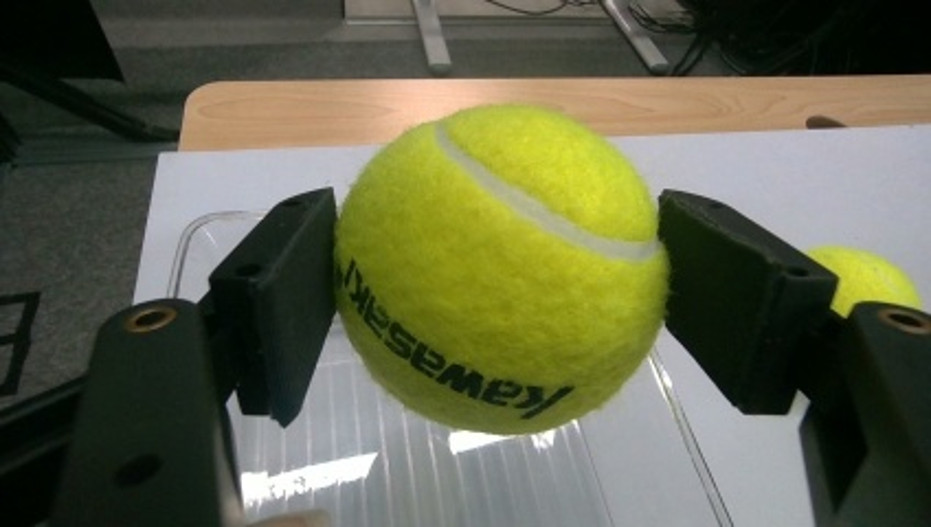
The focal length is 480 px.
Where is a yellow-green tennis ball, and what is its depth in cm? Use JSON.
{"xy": [501, 264], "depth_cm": 8.1}
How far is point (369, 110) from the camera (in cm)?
36.6
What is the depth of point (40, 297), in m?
0.905
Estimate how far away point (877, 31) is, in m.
1.230
